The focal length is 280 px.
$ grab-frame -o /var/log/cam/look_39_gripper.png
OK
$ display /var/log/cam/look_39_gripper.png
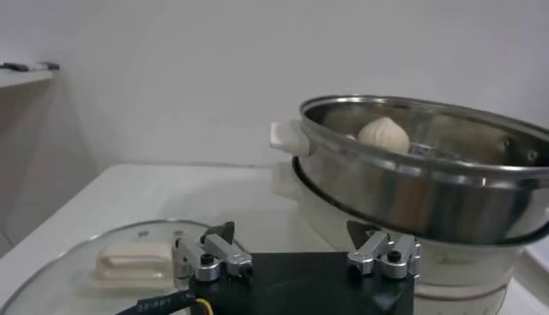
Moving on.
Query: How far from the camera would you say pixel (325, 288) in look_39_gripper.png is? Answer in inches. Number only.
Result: 4.7
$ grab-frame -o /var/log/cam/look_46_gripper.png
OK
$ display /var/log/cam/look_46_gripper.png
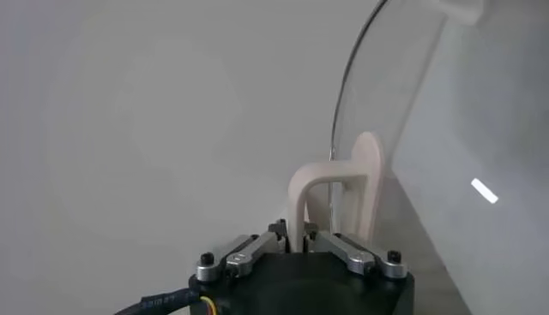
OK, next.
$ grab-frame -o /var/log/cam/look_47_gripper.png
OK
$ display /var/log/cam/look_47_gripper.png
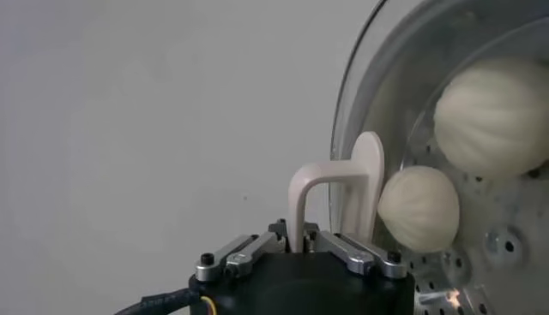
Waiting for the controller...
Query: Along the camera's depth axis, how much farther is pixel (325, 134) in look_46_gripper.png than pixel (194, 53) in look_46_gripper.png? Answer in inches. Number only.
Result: 4.7
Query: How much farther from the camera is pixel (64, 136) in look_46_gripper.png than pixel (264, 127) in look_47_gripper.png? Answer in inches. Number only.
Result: 5.0
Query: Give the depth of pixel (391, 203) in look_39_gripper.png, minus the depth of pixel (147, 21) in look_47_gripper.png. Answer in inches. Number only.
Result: -6.2
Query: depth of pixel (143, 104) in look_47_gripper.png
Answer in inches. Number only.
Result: 16.9
